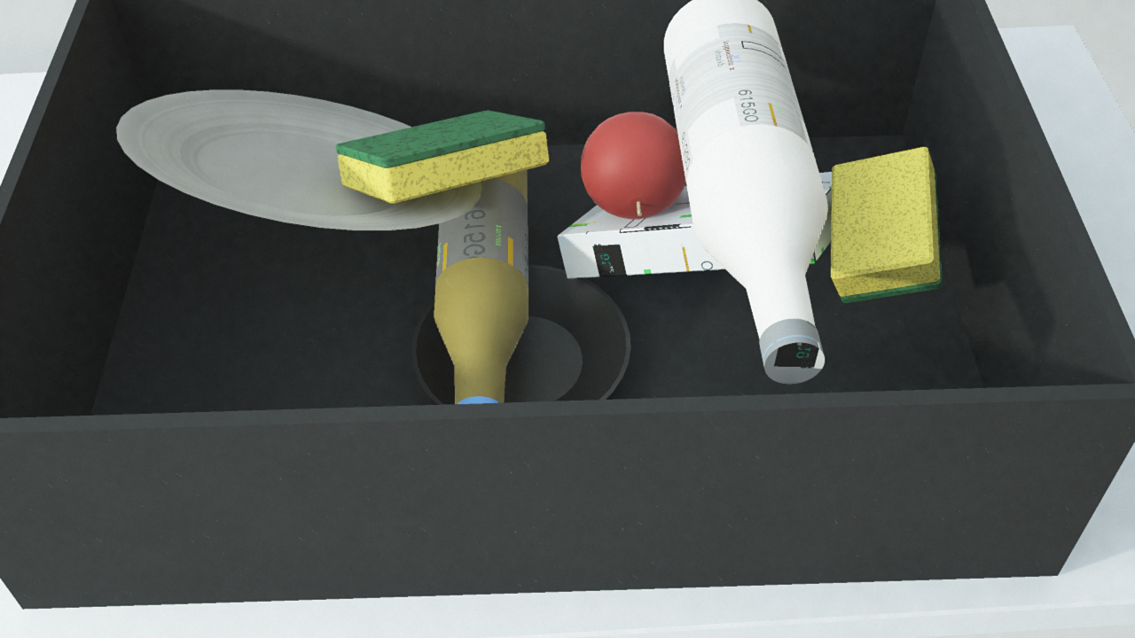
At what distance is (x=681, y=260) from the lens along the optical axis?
78.2cm

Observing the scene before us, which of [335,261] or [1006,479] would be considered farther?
[335,261]

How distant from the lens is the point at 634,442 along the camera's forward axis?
59.9cm

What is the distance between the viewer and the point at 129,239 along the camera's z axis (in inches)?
34.46

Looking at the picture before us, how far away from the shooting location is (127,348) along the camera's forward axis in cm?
83.1

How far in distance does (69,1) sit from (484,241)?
176.6cm

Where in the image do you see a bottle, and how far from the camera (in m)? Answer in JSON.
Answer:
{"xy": [749, 170], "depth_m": 0.665}

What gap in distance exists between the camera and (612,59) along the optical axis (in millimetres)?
904

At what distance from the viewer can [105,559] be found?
66.6cm

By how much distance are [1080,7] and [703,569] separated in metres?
1.841

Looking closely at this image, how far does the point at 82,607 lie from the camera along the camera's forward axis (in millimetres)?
705

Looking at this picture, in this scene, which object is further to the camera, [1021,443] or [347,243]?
[347,243]

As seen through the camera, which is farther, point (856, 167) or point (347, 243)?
point (347, 243)

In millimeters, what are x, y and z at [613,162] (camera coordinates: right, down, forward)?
(29, -98, 766)

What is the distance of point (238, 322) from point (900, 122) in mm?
525

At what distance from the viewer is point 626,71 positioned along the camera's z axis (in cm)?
91.2

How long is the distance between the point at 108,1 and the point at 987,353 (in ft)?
2.104

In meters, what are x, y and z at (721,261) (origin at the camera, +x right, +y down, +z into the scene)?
(0.086, -0.032, 0.680)
